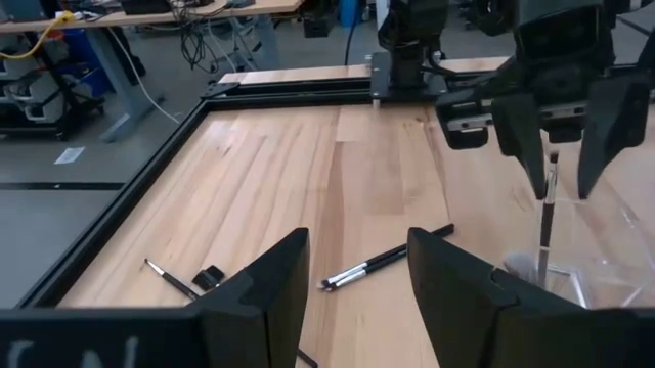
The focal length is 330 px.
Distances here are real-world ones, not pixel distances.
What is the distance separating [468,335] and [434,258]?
20 millimetres

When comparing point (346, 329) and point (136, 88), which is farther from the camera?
point (136, 88)

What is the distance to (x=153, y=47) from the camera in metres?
3.870

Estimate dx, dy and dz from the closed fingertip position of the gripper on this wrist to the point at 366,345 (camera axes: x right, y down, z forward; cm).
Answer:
(1.9, 10.8, 15.6)

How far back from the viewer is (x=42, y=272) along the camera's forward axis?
147.4 centimetres

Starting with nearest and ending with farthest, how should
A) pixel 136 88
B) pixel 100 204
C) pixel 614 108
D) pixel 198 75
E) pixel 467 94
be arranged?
1. pixel 614 108
2. pixel 467 94
3. pixel 100 204
4. pixel 136 88
5. pixel 198 75

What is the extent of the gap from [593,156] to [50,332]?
262 mm

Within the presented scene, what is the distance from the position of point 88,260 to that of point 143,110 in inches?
104.80

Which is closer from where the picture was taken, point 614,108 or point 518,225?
point 614,108

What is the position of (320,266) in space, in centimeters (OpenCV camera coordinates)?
(-0.9, 7.9, 32.9)

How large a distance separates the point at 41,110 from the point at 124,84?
1.919 ft

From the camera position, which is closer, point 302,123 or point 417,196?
point 417,196

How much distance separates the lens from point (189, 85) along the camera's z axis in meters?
2.880

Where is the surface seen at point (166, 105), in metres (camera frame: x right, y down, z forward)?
(-1.302, -0.645, 2.619)

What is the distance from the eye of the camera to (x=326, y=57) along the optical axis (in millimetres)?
2701

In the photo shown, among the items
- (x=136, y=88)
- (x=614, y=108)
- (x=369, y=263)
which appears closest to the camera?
(x=614, y=108)

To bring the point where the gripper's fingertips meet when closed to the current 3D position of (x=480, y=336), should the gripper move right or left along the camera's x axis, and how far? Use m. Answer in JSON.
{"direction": "right", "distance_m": 0.019}

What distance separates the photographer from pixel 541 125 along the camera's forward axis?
0.815 feet

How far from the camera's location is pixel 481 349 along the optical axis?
6.4cm

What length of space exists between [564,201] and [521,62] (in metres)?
0.196

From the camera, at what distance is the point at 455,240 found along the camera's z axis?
0.336 m

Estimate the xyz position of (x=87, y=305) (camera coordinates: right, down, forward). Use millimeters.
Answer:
(-237, 115, 320)

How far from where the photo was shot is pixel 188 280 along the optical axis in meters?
0.331

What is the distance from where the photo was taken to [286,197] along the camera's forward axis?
1.353ft

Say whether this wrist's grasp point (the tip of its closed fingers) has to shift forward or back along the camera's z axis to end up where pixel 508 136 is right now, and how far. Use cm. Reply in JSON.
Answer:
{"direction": "forward", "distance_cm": 13.6}

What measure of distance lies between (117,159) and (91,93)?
3.189 feet

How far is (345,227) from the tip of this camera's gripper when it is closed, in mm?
258
